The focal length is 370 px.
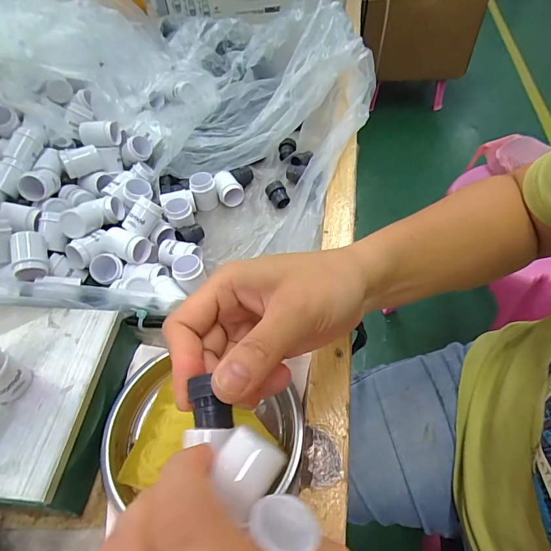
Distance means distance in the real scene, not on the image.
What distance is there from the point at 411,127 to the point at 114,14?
51.06 inches

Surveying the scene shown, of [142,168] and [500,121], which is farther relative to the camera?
[500,121]

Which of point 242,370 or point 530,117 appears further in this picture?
point 530,117

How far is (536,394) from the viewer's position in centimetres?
27.5

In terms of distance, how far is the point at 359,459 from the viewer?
350mm

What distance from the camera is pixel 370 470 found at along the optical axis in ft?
1.139

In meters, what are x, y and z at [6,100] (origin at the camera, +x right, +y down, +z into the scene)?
(-0.265, -0.172, 0.365)

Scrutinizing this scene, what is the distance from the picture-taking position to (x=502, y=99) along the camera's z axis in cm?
151.2

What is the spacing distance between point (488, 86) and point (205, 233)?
1631mm

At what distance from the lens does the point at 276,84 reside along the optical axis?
18.94 inches

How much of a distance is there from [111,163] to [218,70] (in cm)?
22.8

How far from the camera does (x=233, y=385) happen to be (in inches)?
6.13

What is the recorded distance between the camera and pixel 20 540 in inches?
9.13

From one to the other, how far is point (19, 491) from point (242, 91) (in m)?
0.474

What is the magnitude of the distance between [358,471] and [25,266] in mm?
342

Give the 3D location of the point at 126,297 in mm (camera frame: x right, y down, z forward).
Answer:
(-116, 17, 290)

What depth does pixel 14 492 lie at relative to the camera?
0.205 meters

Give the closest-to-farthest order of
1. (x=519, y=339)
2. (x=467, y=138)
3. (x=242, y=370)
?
1. (x=242, y=370)
2. (x=519, y=339)
3. (x=467, y=138)

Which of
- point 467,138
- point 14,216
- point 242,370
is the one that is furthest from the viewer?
point 467,138

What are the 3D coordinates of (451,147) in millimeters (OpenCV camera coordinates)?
(709, -514, 1493)

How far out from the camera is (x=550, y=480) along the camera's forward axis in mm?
220

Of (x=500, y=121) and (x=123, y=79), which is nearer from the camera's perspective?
(x=123, y=79)

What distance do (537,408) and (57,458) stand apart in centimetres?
32.0
